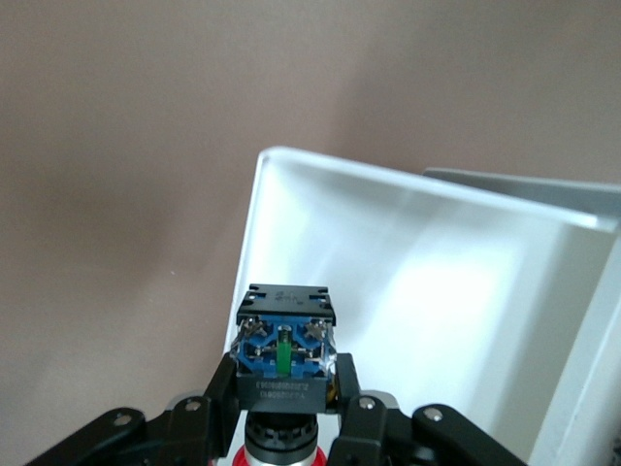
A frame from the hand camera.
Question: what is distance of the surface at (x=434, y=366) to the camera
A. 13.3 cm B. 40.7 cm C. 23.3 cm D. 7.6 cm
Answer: C.

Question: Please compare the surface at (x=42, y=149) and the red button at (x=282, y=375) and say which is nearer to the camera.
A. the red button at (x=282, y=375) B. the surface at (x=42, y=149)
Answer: A.

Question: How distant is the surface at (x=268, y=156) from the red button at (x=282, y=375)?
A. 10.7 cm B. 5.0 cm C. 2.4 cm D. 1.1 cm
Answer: A.

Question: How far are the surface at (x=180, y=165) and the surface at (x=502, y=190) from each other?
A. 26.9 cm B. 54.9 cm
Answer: A.

